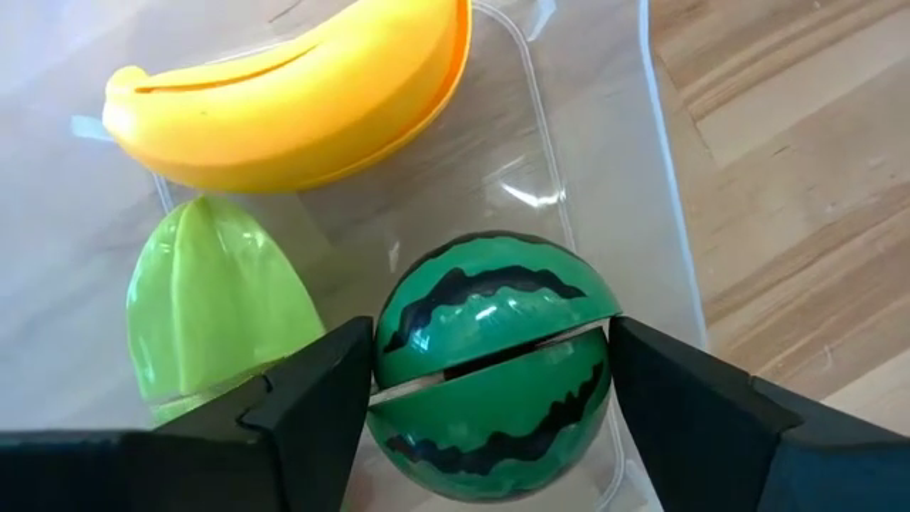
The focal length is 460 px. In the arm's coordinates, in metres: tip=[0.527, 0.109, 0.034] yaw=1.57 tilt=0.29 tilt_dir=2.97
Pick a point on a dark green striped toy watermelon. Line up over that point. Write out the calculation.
Dark green striped toy watermelon: pixel (491, 370)
Going straight down, the gripper lands at: (501, 340)
Offset right in the image ≈ -0.006 m
Offset up in the image ≈ 0.000 m
Image right, in the arm's axes = (cos(yaw), sin(yaw)) = (cos(1.57), sin(1.57)) = (0.001, 1.000)
Image up, in the arm's axes = (-sin(yaw), cos(yaw)) = (-1.000, 0.001)
Move = offset right × image right + offset up × image up = -0.006 × (0.001, 1.000) + 0.000 × (-1.000, 0.001) = (0.000, -0.006) m
New position = tip + move = (0.527, 0.109) + (0.000, -0.006) = (0.527, 0.103) m
Length of the move = √(0.000² + (-0.006)²) = 0.006 m
Already lined up (within 0.02 m)? 0.006 < 0.02, so yes
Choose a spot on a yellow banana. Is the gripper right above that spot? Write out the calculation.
Yellow banana: pixel (283, 101)
Going straight down, the gripper lands at: (501, 340)
Offset right in the image ≈ -0.049 m
Offset up in the image ≈ 0.055 m
Image right, in the arm's axes = (cos(yaw), sin(yaw)) = (cos(1.57), sin(1.57)) = (0.001, 1.000)
Image up, in the arm's axes = (-sin(yaw), cos(yaw)) = (-1.000, 0.001)
Move = offset right × image right + offset up × image up = -0.049 × (0.001, 1.000) + 0.055 × (-1.000, 0.001) = (-0.055, -0.049) m
New position = tip + move = (0.527, 0.109) + (-0.055, -0.049) = (0.472, 0.060) m
Length of the move = √((-0.055)² + (-0.049)²) = 0.074 m
Lined up (within 0.02 m)? 0.074 ≥ 0.02, so no
